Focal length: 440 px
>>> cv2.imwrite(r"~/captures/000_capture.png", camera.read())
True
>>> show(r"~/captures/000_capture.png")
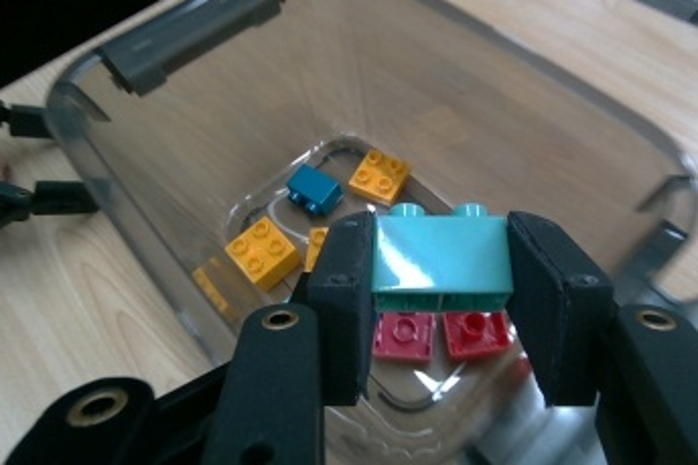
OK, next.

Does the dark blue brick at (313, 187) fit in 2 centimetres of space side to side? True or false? false
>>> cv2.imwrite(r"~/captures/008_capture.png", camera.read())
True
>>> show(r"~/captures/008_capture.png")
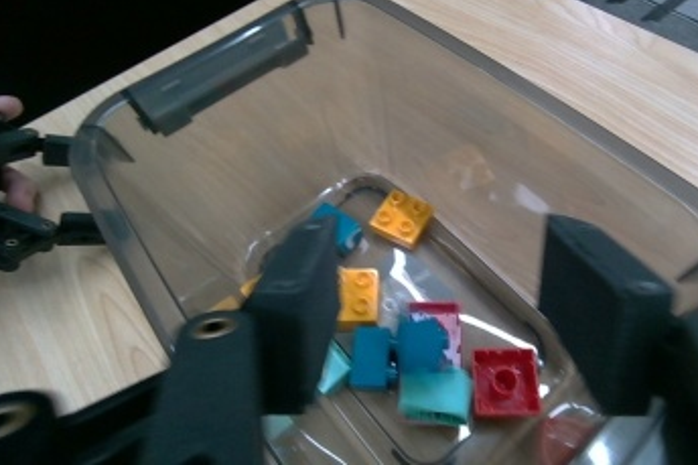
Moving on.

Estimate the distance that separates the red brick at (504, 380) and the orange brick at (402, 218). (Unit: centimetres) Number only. 11.5
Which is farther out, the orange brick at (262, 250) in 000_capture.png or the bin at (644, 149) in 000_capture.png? orange brick
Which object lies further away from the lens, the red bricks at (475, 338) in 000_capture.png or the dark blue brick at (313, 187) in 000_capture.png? dark blue brick
